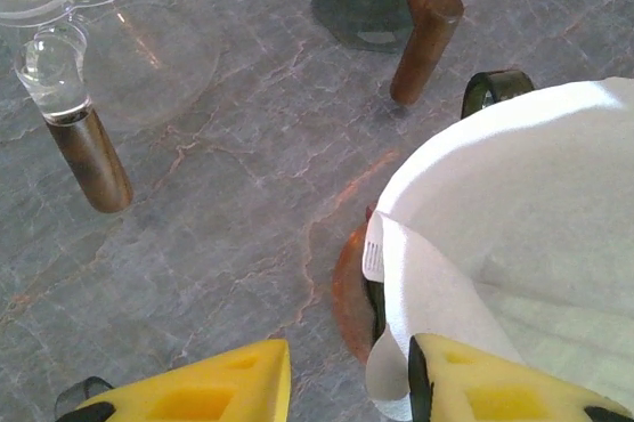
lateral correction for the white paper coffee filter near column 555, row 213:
right by 0.064 metres
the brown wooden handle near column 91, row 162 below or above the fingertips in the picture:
above
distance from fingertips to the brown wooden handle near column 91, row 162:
0.174 metres
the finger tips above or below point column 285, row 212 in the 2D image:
below
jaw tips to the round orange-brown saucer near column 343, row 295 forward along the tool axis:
0.144 metres
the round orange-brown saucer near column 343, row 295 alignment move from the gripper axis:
left by 0.003 metres, down by 0.099 metres
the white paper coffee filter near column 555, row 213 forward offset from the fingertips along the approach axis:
0.054 metres
